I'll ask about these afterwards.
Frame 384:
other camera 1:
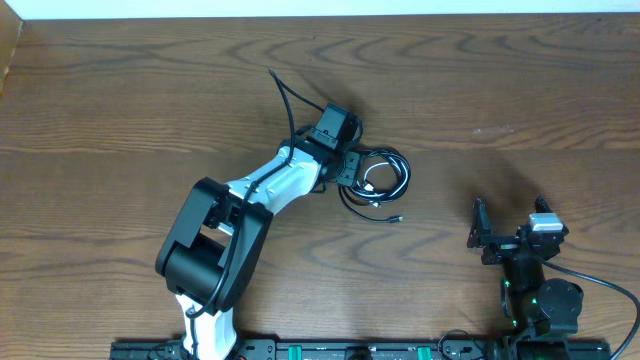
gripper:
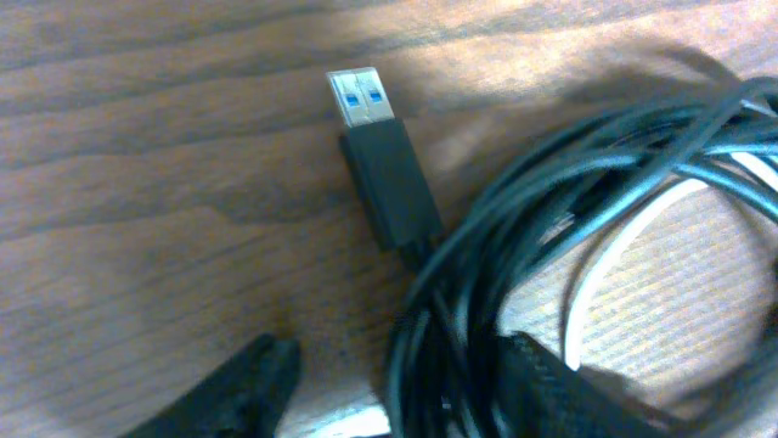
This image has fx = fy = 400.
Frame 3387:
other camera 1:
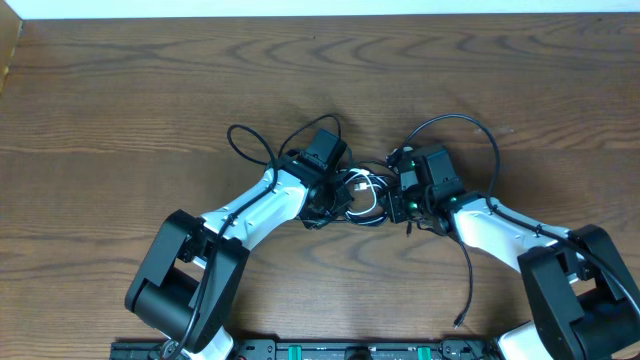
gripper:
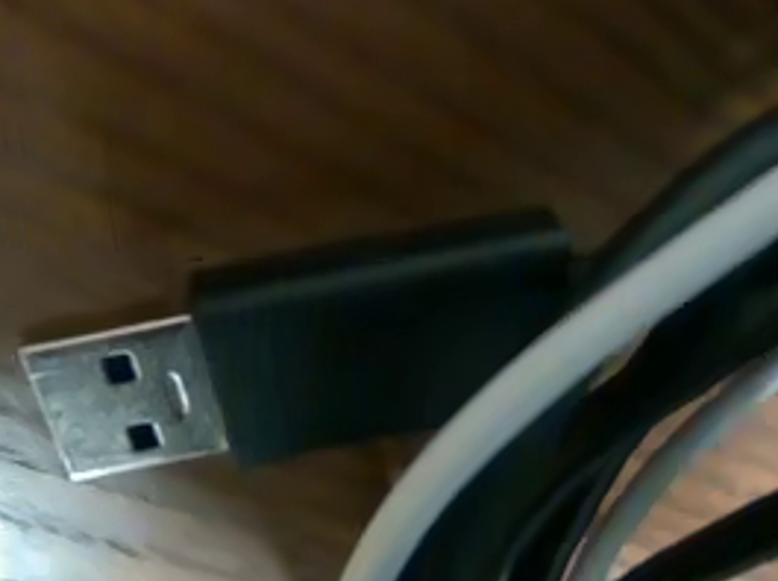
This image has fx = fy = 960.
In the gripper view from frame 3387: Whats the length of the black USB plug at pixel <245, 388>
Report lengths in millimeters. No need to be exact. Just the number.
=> 45
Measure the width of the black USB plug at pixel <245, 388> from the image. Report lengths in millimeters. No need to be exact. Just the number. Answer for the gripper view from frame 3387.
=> 17
